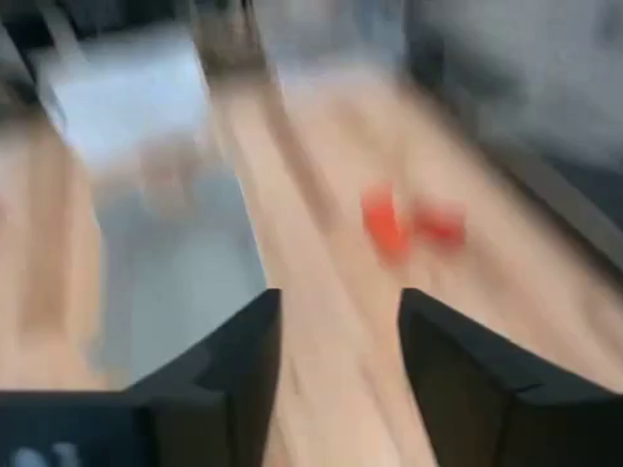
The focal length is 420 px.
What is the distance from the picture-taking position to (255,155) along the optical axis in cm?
50.9

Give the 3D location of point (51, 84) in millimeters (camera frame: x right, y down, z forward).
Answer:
(-332, -189, 526)

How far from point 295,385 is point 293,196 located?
209 mm

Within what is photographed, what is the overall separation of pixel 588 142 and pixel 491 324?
808mm

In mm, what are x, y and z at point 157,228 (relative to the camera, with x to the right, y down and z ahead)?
(-161, -5, 436)

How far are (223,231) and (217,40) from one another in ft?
1.31

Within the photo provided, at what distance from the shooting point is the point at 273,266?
402 millimetres

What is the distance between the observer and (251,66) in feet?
2.12

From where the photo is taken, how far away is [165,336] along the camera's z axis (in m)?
0.36

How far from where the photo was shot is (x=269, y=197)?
462mm

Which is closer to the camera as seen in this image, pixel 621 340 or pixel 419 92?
pixel 621 340

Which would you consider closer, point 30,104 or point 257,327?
point 257,327

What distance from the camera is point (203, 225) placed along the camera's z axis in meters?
0.44

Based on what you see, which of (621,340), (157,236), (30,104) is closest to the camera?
(621,340)

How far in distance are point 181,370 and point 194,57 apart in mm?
519

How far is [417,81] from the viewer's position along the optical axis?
595mm

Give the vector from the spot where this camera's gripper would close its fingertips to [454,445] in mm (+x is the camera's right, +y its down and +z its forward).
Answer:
(18, 19, -34)

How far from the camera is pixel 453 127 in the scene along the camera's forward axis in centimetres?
52.4

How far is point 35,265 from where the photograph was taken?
41.6cm

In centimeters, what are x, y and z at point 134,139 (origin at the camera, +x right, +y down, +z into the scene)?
(-23.0, -12.2, 53.8)

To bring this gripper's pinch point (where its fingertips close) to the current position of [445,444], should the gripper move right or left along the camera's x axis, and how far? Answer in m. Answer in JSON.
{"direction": "right", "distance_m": 0.017}

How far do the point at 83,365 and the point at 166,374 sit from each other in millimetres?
341

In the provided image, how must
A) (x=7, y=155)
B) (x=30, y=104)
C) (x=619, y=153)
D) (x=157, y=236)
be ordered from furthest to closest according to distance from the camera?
(x=619, y=153) > (x=30, y=104) > (x=7, y=155) > (x=157, y=236)

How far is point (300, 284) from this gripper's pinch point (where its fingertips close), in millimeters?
281

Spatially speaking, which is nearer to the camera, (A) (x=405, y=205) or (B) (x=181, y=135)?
(A) (x=405, y=205)

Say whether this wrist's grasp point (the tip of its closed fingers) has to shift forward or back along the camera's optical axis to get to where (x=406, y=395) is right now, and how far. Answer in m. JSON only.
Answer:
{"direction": "forward", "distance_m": 0.211}

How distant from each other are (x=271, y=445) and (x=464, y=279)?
0.712 ft
